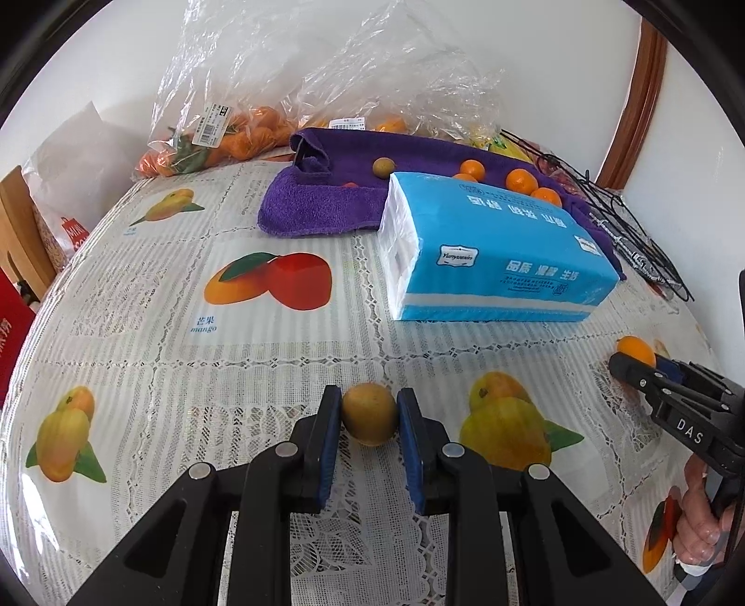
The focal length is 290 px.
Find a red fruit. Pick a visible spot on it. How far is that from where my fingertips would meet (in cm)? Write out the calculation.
Where the fingertips would meet: pixel (368, 398), depth ≈ 13.1 cm
Red fruit: pixel (298, 278), depth ≈ 17.5 cm
Forward = object depth - fingertip depth = 17.5 - 13.1 = 4.4 cm
Right of the fingertips ≈ -4.4 cm
Down from the fingertips ≈ -6.3 cm
Total distance = √(forward² + right² + down²) = √(4.4² + (-4.4)² + (-6.3)²) = 8.9 cm
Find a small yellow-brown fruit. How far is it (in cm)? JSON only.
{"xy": [368, 404], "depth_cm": 10.7}
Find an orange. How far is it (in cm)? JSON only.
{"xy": [518, 182], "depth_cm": 29.0}
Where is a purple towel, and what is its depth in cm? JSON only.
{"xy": [306, 201], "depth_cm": 18.3}
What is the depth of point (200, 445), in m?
0.104
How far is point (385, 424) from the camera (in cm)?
10.6
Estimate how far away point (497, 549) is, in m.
0.040
